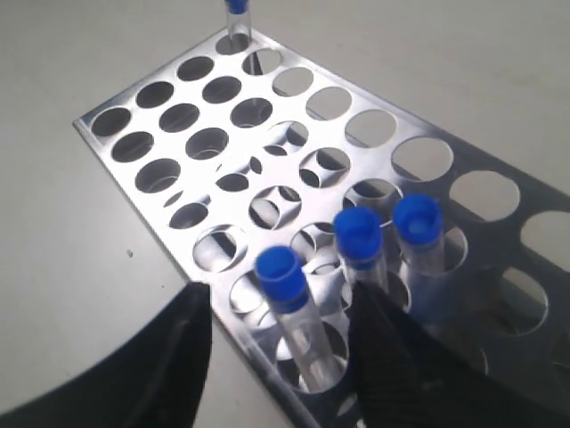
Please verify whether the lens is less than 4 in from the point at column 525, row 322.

No.

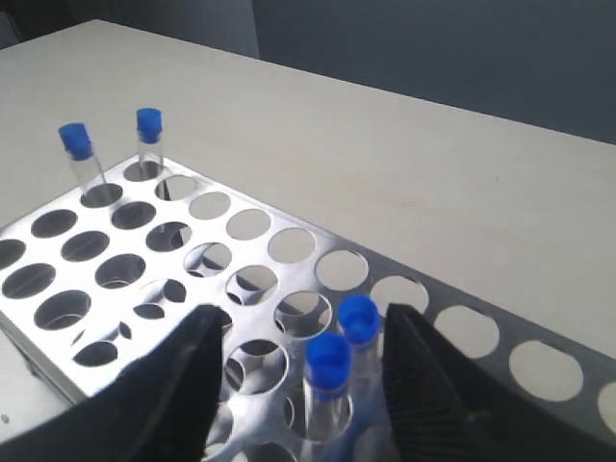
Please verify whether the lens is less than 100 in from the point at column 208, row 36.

Yes.

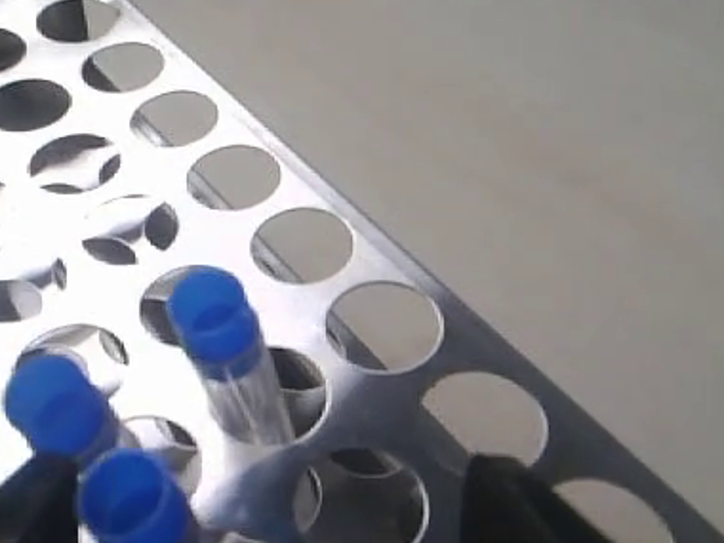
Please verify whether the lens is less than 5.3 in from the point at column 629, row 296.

No.

